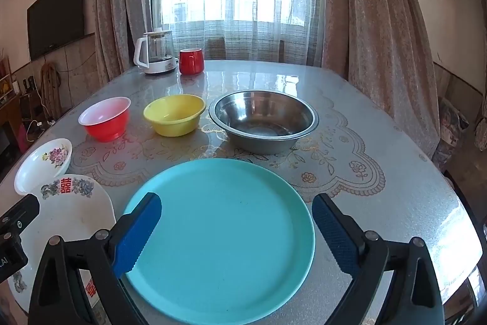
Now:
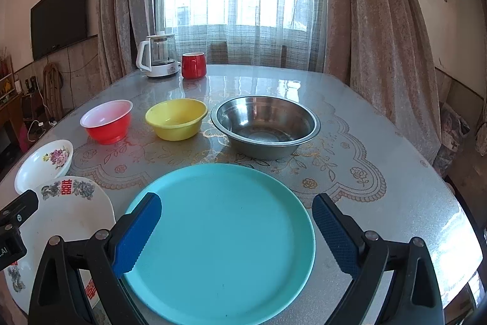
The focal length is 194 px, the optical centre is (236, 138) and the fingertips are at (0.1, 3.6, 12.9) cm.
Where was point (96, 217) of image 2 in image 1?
[96, 214]
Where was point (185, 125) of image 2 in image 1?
[184, 120]
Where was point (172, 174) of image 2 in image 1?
[171, 170]
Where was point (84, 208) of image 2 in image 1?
[84, 206]
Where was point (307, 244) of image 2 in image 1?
[307, 239]
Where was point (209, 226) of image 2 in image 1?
[209, 222]
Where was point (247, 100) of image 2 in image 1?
[245, 95]
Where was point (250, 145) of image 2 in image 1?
[248, 140]
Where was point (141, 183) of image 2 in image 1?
[140, 179]
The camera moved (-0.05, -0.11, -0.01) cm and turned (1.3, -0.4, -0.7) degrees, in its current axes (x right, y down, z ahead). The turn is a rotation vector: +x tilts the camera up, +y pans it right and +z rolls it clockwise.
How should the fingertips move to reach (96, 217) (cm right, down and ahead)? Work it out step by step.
Same point in image 1: (96, 214)
Lens distortion: too large to triangulate
Depth by eye ≈ 15.9 cm
Right of the camera ≈ -15.4 cm
Down from the camera ≈ 8.7 cm
From the fingertips = (right, down, depth) - fingertips = (-15.4, 8.7, 15.9) - (0.1, 3.6, 12.9) = (-15.5, 5.1, 3.0) cm
Between the fingers? no
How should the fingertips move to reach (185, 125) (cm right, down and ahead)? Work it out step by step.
Same point in image 1: (184, 120)
Lens distortion: small
Corrected for the turn = (184, 120) rotated by (-1.3, 0.4, 0.7) degrees = (186, 124)
Parallax in x = 186 - 185 = 1 px, too small to triangulate
Depth by eye ≈ 30.0 cm
Right of the camera = (x - centre x) × depth / focal length = (185 - 236) × 30.0 / 194 = -7.9 cm
Down from the camera = (y - centre y) × depth / focal length = (125 - 138) × 30.0 / 194 = -2.0 cm
From the fingertips = (right, down, depth) - fingertips = (-7.9, -2.0, 30.0) - (0.1, 3.6, 12.9) = (-8.0, -5.6, 17.1) cm
Between the fingers? no
